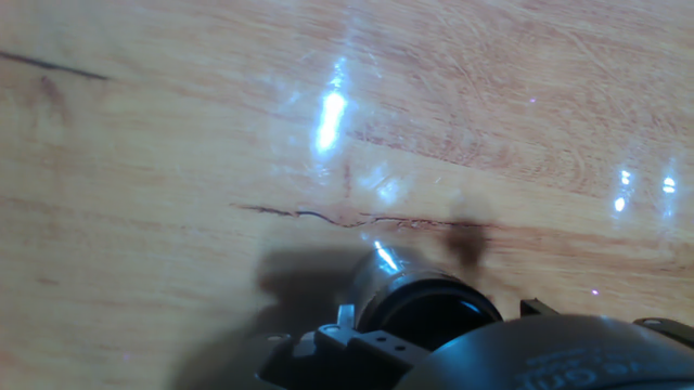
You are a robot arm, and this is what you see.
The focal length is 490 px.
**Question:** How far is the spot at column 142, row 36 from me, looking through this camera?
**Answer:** 29.3 centimeters

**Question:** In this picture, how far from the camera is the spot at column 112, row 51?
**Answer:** 29.2 centimeters

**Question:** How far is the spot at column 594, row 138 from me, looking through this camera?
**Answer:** 31.9 centimeters

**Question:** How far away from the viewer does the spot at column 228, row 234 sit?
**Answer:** 30.2 centimeters

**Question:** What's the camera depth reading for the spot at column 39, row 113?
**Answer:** 29.0 centimeters

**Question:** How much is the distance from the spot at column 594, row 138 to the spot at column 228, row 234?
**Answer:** 24.2 centimeters

